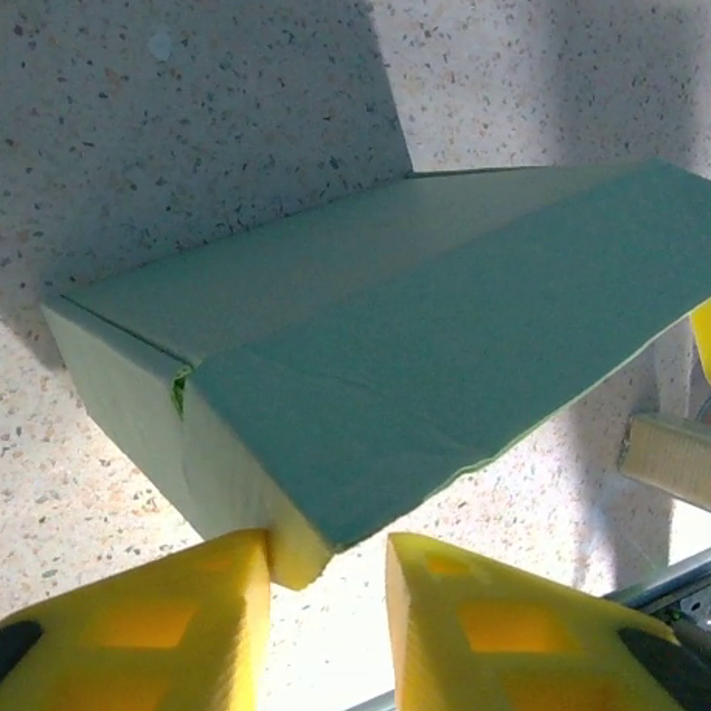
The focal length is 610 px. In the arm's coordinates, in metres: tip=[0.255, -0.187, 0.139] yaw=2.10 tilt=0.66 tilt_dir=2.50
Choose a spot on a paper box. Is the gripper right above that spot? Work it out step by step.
Paper box: at (305, 373)
Where the gripper would land: (102, 372)
Gap right in the picture ≈ 0.003 m
Gap up in the picture ≈ 0.027 m
Picture right, in the arm's axes = (cos(yaw), sin(yaw)) = (cos(2.10), sin(2.10)) = (-0.505, 0.863)
Picture up, in the arm's axes = (-sin(yaw), cos(yaw)) = (-0.863, -0.505)
Move = gap right × picture right + gap up × picture up = 0.003 × (-0.505, 0.863) + 0.027 × (-0.863, -0.505) = (-0.025, -0.011) m
New position = tip + move = (0.255, -0.187) + (-0.025, -0.011) = (0.230, -0.198) m
Length of the move = √((-0.025)² + (-0.011)²) = 0.027 m
Lined up (within 0.02 m)? 0.027 ≥ 0.02, so no
